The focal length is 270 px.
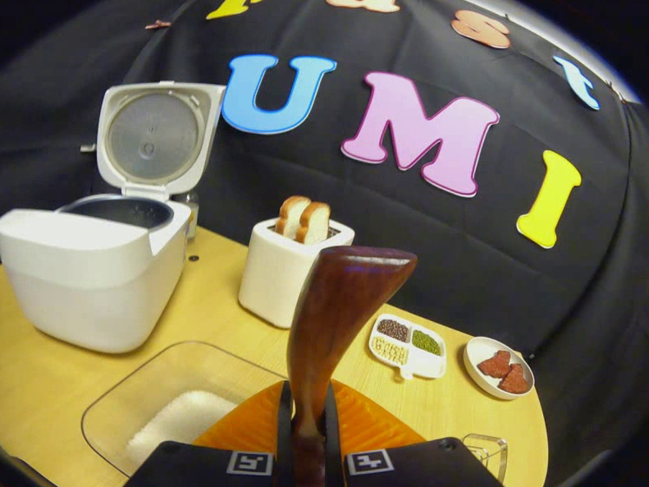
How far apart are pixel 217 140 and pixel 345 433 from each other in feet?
2.608

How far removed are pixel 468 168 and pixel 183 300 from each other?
71.5 centimetres

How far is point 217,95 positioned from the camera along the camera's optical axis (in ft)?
1.118

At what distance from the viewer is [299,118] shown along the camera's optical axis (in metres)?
0.635

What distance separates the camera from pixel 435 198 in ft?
2.008

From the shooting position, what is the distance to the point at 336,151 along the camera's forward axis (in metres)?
0.639

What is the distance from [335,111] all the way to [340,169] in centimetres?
18.4

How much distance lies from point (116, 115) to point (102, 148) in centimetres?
8.2

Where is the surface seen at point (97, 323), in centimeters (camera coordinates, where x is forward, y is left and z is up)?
(19.2, 24.7, -9.3)

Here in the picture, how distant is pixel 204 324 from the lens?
35.6 centimetres

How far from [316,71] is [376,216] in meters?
0.493

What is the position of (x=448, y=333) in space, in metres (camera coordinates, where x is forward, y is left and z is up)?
(0.497, -0.275, -0.216)

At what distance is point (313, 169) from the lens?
2.178 feet

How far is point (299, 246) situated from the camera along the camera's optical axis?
1.195ft

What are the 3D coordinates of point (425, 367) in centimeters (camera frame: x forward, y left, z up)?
(36.4, -17.0, -22.5)

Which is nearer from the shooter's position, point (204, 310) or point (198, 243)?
point (204, 310)

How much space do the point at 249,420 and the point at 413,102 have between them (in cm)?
74.0

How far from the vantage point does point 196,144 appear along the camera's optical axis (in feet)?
1.250

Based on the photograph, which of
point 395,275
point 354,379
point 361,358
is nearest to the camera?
point 395,275

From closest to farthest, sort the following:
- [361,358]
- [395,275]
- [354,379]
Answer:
[395,275]
[354,379]
[361,358]

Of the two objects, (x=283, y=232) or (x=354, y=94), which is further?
(x=354, y=94)

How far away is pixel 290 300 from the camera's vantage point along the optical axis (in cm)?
38.4

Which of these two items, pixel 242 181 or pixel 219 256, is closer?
pixel 219 256
